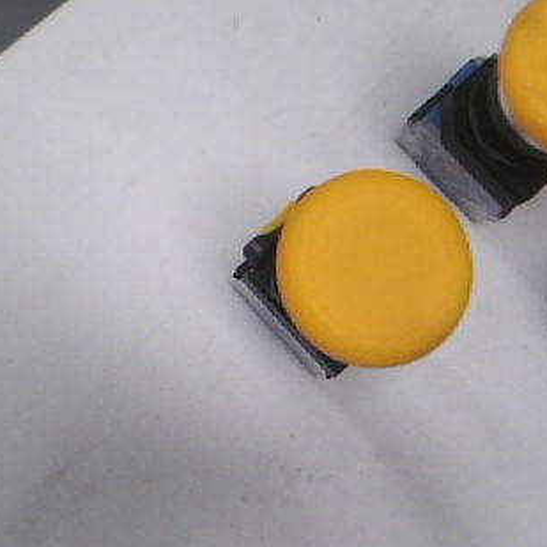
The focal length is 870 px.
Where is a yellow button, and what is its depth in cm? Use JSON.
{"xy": [372, 250], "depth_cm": 16.5}
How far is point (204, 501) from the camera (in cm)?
22.7
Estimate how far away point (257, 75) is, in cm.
24.5
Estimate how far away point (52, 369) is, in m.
0.227
